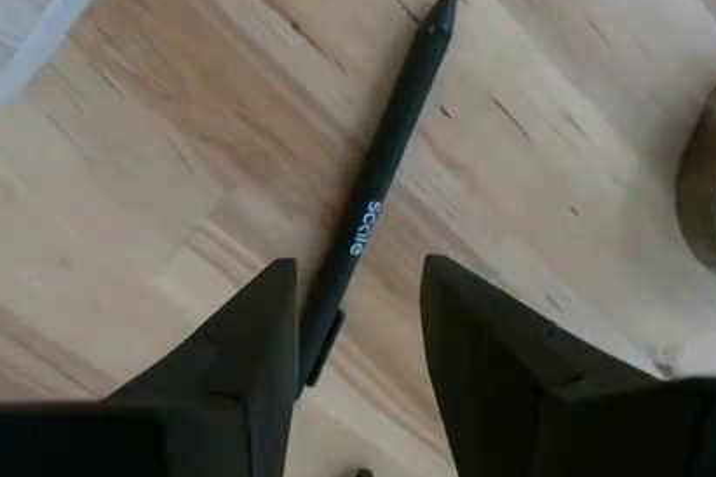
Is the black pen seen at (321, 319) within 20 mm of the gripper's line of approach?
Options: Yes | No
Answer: No
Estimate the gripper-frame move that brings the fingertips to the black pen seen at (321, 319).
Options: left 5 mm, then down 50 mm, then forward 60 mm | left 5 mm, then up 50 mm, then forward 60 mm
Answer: left 5 mm, then down 50 mm, then forward 60 mm
